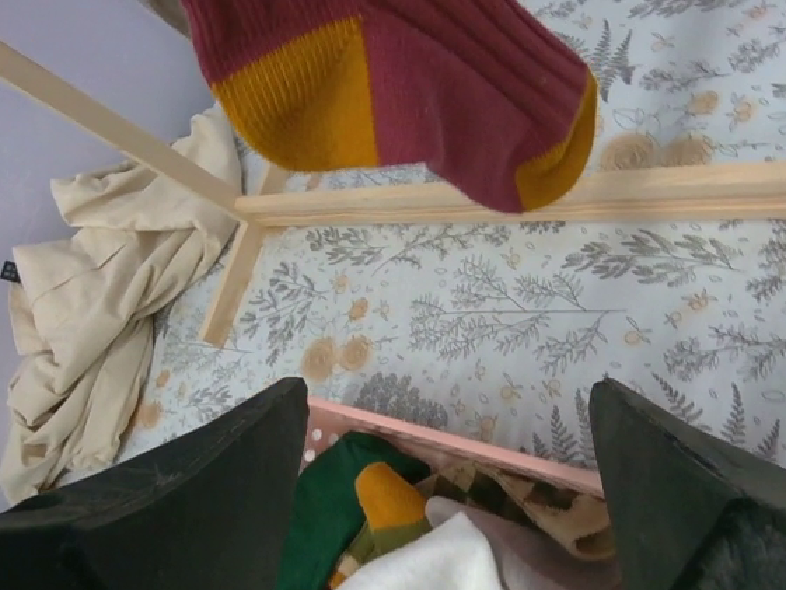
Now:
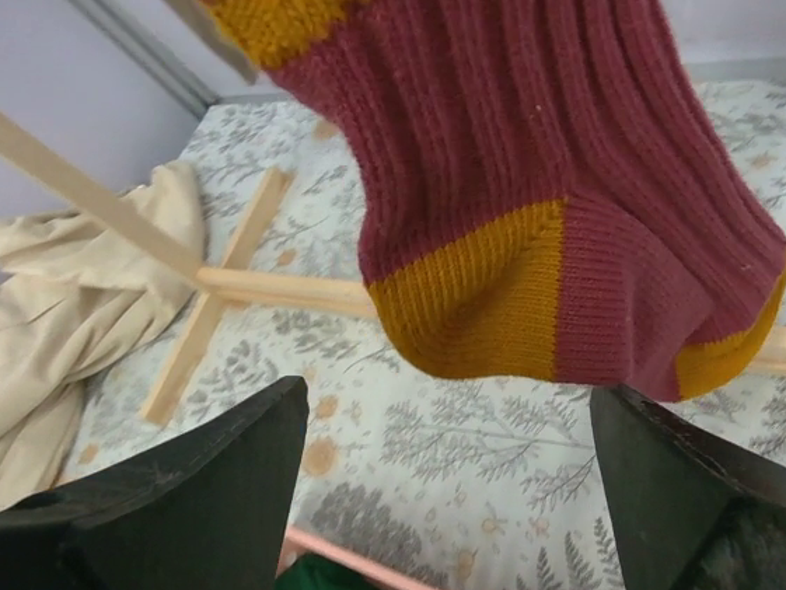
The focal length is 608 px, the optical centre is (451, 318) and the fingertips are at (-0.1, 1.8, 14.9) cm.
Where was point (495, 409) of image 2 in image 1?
[508, 289]
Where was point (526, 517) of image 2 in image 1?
[539, 381]
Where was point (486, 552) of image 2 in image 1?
[505, 416]
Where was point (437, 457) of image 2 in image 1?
[458, 339]
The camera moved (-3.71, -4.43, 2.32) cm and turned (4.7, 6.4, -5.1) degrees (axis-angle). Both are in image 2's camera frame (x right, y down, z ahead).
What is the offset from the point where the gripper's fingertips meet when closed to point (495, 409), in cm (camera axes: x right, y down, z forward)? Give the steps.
In image 1: (508, 289)
Lens distortion: small
Without the rotation = (508, 289) rotated by (-4.7, -6.4, 5.1) degrees = (440, 341)
Shift in y = 341 - 409 = -68 px
Pixels from centre = 341 - 318 = 23 px
Depth = (focal length * move down - pixels from centre * move ahead) / shift = (608 * (-4.43) - 23 * 2.32) / (-68) = (-2693.44 - 53.36) / (-68) = -2746.8 / (-68) = 40.4 cm
Right of the camera = (x - centre x) * depth / focal length = (495 - 451) * 40.4 / 608 = 2.9 cm
Down from the camera = (y - centre y) * depth / focal length = (409 - 318) * 40.4 / 608 = 6.0 cm
From the fingertips = (right, down, depth) - fingertips = (2.9, 6.0, 40.4) - (-0.1, 1.8, 14.9) = (3.0, 4.2, 25.5) cm
Between the fingers? no
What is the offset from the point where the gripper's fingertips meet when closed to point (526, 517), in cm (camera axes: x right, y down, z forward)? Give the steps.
In image 1: (539, 381)
Lens distortion: small
Without the rotation = (539, 381) rotated by (-4.7, -6.4, 5.1) degrees = (463, 436)
Shift in y = 436 - 517 = -81 px
Pixels from centre = 436 - 318 = 118 px
Depth = (focal length * move down - pixels from centre * move ahead) / shift = (608 * (-4.43) - 118 * 2.32) / (-81) = (-2693.44 - 273.76) / (-81) = -2967.2 / (-81) = 36.6 cm
Right of the camera = (x - centre x) * depth / focal length = (526 - 451) * 36.6 / 608 = 4.5 cm
Down from the camera = (y - centre y) * depth / focal length = (517 - 318) * 36.6 / 608 = 12.0 cm
From the fingertips = (right, down, depth) - fingertips = (4.5, 12.0, 36.6) - (-0.1, 1.8, 14.9) = (4.6, 10.2, 21.7) cm
Between the fingers? no
